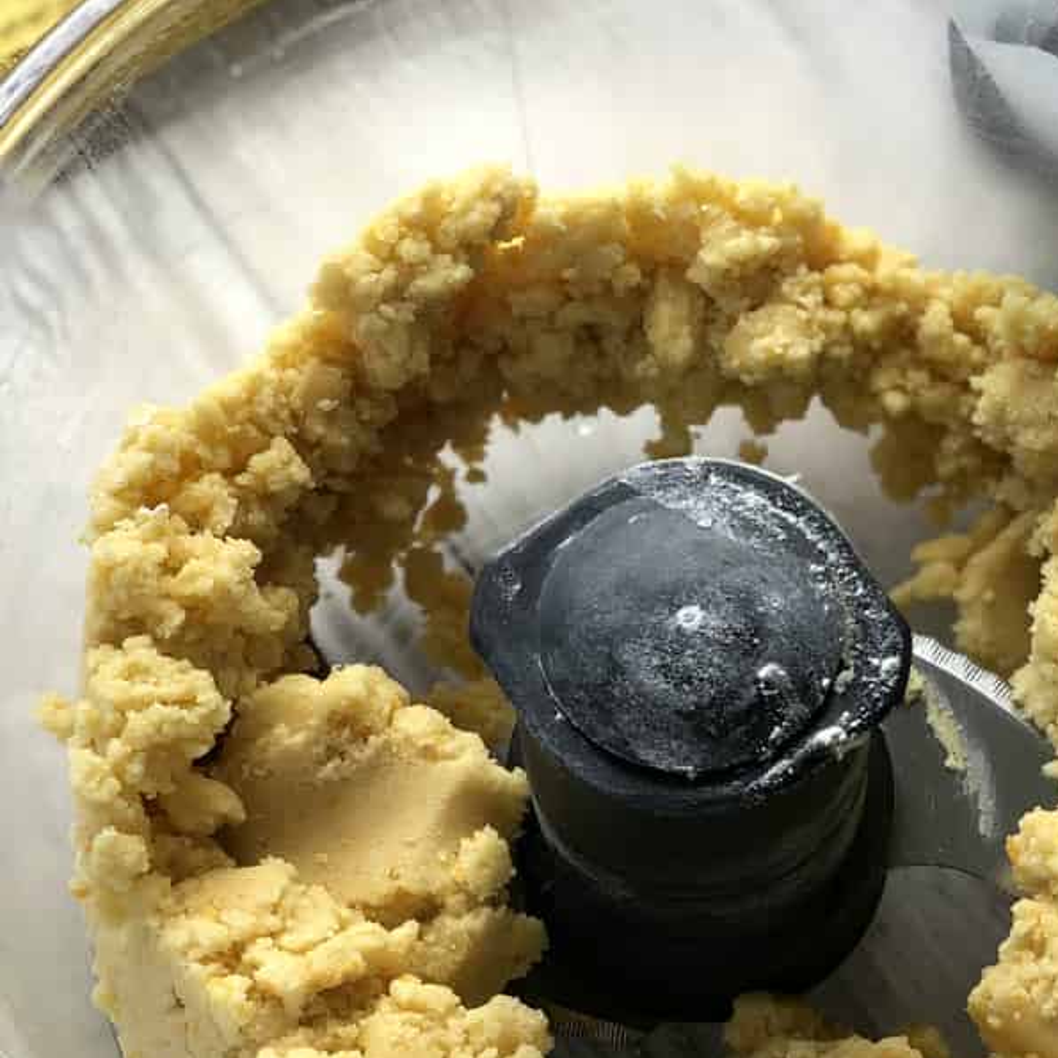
how far is the black plastic base at (697, 934) from the crumbly dough at (404, 809) in real life
[A] 0.113 metres
[B] 0.071 metres
[C] 0.028 metres
[D] 0.045 metres
=> D
Give me the direct distance from point (761, 4) to point (349, 921).
[A] 0.155 metres
[B] 0.108 metres
=> A
Find the distance between the black plastic base at (697, 934) and the camera.
[A] 0.265 metres
[B] 0.496 metres
[C] 0.928 metres
[D] 1.737 metres
=> B
What's the straight distance from point (308, 233) over to point (301, 345)?
[A] 0.011 metres
[B] 0.038 metres
[C] 0.072 metres
[D] 0.020 metres
=> B
From where this photo was taken, how far away is the crumbly dough at (404, 809)?
[A] 0.289 metres
[B] 0.484 metres
[C] 0.810 metres
=> B
